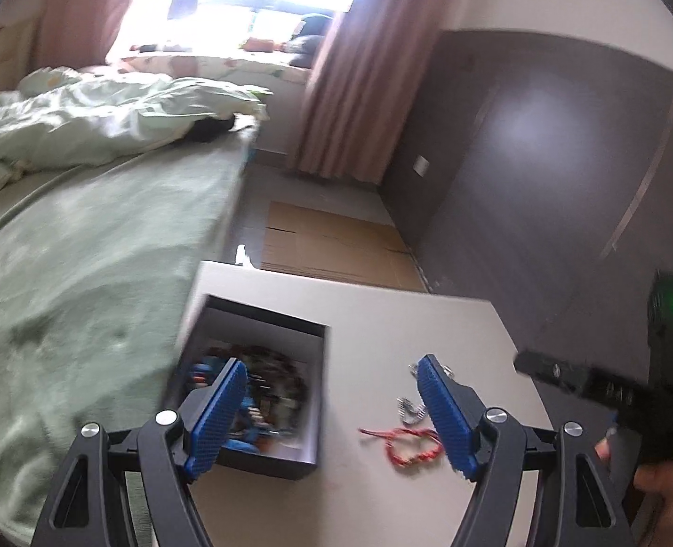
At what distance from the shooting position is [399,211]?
1.519 meters

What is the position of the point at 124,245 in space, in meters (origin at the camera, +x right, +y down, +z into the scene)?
(-0.258, -0.036, 0.282)

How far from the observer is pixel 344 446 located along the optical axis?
20.8 centimetres

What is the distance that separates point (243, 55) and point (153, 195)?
5.217 feet

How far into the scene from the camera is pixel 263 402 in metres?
0.191

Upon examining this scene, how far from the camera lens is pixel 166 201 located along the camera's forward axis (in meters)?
0.382

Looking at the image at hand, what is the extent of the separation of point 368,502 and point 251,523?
0.092 meters

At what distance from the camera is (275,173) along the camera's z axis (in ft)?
5.288

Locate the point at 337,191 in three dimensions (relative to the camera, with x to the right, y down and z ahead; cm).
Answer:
(0.8, -48.8, 167.5)

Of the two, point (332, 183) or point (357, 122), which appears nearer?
point (357, 122)

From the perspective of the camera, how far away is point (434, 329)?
35.0 cm

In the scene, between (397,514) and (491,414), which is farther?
(397,514)

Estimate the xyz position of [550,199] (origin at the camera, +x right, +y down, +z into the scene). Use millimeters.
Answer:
(604, -213, 634)

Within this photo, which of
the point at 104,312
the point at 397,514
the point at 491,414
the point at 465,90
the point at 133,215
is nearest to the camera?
the point at 491,414

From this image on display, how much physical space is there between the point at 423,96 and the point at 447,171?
582 mm

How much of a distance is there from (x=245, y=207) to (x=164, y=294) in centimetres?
106.4

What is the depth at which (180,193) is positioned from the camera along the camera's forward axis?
1.352 feet

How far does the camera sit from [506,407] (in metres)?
0.280

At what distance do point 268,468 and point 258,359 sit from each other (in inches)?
3.60

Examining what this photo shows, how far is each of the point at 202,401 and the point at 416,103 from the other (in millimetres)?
1745

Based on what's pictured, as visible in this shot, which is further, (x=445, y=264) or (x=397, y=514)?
(x=445, y=264)

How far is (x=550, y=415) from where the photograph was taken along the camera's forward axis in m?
0.520

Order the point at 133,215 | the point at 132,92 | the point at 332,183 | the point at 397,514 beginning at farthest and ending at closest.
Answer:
the point at 332,183, the point at 132,92, the point at 133,215, the point at 397,514
